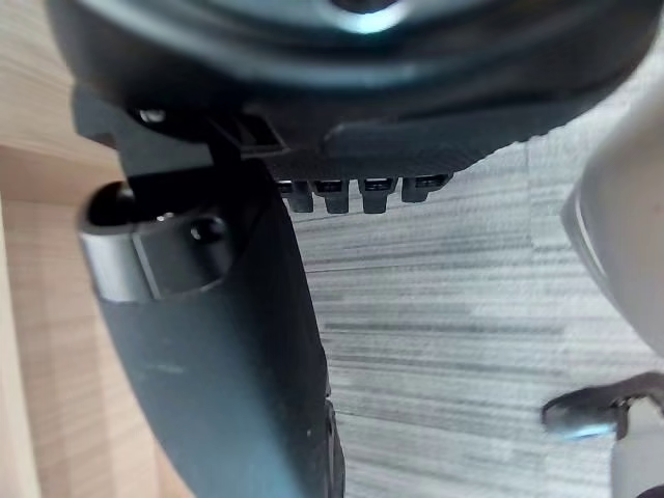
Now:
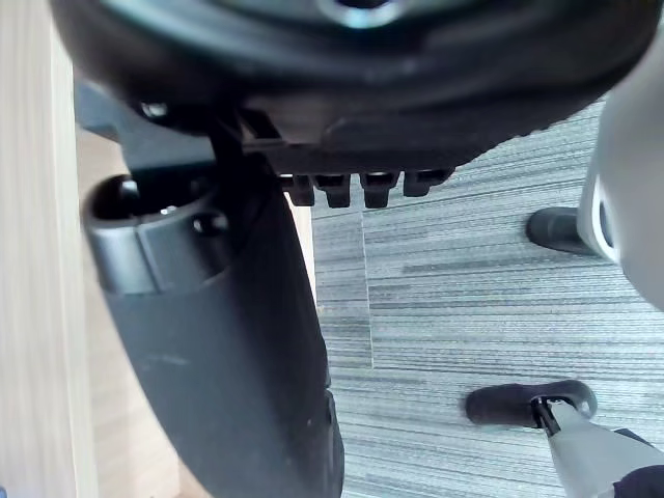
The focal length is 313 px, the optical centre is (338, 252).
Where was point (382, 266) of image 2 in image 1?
hidden
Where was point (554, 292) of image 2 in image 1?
[435, 359]
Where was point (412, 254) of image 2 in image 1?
[329, 312]
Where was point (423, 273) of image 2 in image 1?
[338, 329]
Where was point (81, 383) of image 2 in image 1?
[23, 444]
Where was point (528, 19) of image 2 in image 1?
on the gripper
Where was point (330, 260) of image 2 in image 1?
hidden
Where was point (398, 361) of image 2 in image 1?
hidden
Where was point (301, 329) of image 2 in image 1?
on the gripper
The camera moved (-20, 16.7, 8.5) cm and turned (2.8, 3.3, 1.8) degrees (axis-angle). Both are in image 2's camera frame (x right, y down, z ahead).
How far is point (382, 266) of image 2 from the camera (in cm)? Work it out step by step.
Match in image 1: hidden, so can't triangulate
Depth by eye ≈ 63.4 cm
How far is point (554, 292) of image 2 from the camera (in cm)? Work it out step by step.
Match in image 1: (435, 359)
Lens distortion: small
Without the rotation = (435, 359) rotated by (-2.8, -3.3, -1.8) degrees = (421, 372)
Parallax in x = 421 - 554 = -133 px
Pixels from centre = 421 - 338 = 83 px
Depth = (focal length × move right - pixels from centre × move ahead) / parallax = (313 × (-20) - 83 × 8.5) / (-133) = (-6260 - 705.5) / (-133) = -6965.5 / (-133) = 52.4 cm
